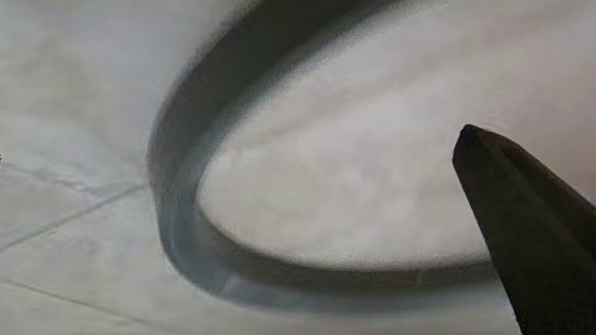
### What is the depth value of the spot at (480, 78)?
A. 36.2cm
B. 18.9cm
B

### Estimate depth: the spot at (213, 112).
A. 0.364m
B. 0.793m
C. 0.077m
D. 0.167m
D

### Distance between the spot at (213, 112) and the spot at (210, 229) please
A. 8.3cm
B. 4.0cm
A

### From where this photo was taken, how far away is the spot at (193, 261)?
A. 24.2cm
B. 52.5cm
A

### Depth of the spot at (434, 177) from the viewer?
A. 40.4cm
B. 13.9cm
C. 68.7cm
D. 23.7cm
D

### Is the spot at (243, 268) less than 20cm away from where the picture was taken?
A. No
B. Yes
A

